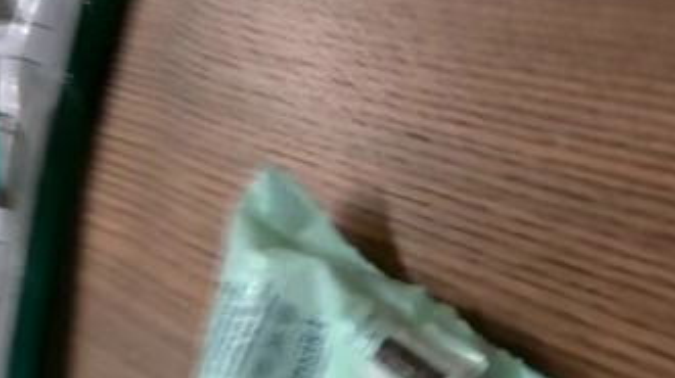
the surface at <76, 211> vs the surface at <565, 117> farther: The surface at <76, 211>.
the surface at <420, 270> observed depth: 13.0 cm.
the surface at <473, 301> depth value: 12.6 cm.
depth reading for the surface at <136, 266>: 16.1 cm.
